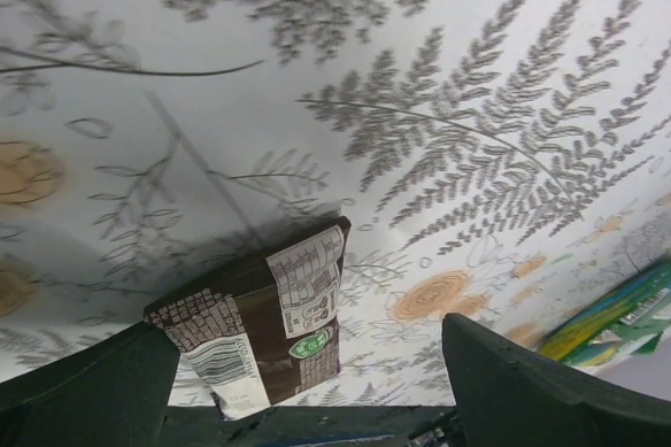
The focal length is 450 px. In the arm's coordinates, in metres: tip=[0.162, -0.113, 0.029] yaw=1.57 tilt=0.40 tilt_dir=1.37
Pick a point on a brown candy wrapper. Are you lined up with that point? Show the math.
Brown candy wrapper: pixel (255, 324)
Spot straight below the gripper: (308, 316)
Error right in the picture ~ -0.018 m
Error up in the picture ~ 0.006 m
Picture right, in the arm's axes = (cos(yaw), sin(yaw)) = (cos(1.57), sin(1.57)) = (0.001, 1.000)
Picture up, in the arm's axes = (-sin(yaw), cos(yaw)) = (-1.000, 0.001)
Move = error right * picture right + error up * picture up = -0.018 * (0.001, 1.000) + 0.006 * (-1.000, 0.001) = (-0.006, -0.018) m
Goal = tip + move = (0.162, -0.113) + (-0.006, -0.018) = (0.156, -0.131) m
Length of the move = sqrt((-0.006)**2 + (-0.018)**2) = 0.019 m
Lined up (within 0.02 m)? 0.019 < 0.02, so yes
